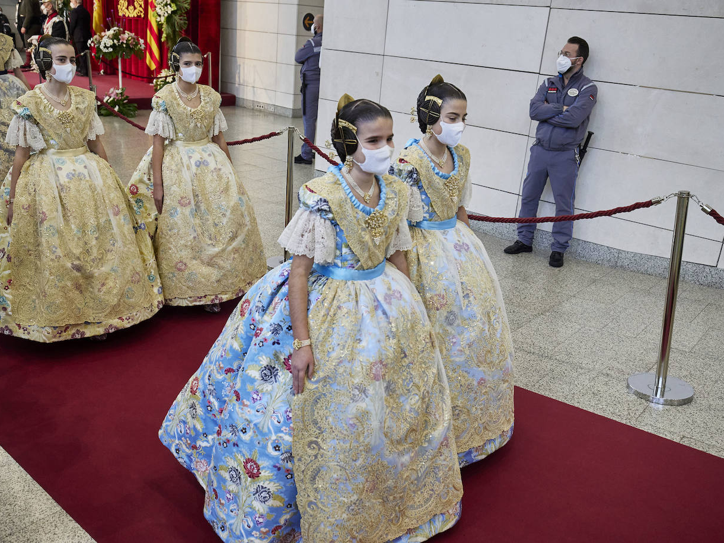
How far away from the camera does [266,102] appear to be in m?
12.4

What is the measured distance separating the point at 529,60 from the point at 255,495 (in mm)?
4915

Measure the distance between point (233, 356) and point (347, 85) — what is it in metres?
5.64

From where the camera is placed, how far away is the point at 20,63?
598 centimetres

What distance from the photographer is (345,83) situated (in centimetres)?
753

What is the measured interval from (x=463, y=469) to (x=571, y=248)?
358 cm

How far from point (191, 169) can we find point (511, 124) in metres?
3.27

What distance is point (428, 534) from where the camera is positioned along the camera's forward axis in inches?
97.3

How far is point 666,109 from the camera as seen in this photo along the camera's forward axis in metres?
5.34

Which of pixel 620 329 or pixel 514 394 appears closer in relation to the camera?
pixel 514 394

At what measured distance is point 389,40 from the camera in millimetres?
6992

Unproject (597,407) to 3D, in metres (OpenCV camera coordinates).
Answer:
(1.26, 0.73, 3.60)

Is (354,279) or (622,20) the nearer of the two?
(354,279)

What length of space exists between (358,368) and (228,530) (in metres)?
0.78

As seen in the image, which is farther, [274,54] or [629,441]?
[274,54]

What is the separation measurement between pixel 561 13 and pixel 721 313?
2.78 metres

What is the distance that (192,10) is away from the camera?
1248cm

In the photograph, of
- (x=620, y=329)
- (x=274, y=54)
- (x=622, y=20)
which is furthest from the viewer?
(x=274, y=54)

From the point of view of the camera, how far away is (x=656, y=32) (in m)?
5.30

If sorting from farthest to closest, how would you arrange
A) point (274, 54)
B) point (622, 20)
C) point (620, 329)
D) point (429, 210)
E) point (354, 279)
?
point (274, 54), point (622, 20), point (620, 329), point (429, 210), point (354, 279)

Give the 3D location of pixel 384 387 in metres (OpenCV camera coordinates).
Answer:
(0.07, 0.38, 2.20)

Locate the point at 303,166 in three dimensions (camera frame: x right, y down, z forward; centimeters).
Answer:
(-76, -138, 875)

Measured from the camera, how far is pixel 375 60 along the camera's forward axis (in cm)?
716
